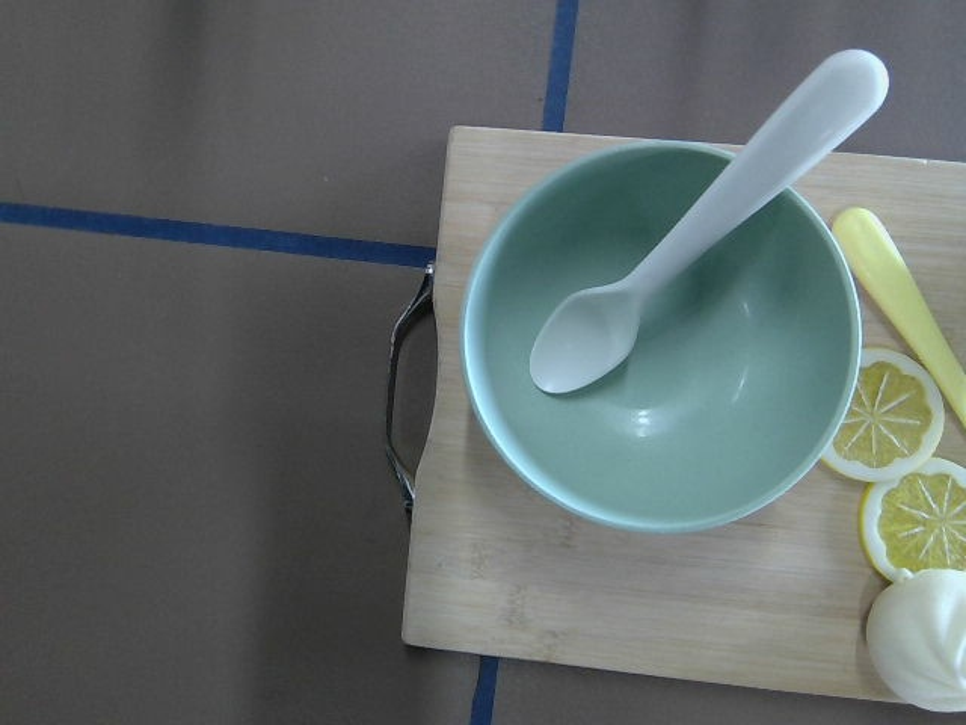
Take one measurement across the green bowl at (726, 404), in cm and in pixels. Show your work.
Actual span: about 13.5 cm
Edge pixels: (488, 240), (830, 436)
Apparent span = sqrt((830 - 488)^2 + (436 - 240)^2) = 394 px
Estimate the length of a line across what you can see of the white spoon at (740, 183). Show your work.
Actual span: about 16.1 cm
Edge pixels: (537, 385), (872, 54)
Apparent span = sqrt((872 - 537)^2 + (385 - 54)^2) = 471 px
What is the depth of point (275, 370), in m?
0.340
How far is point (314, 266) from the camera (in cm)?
33.9
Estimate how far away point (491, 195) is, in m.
0.318
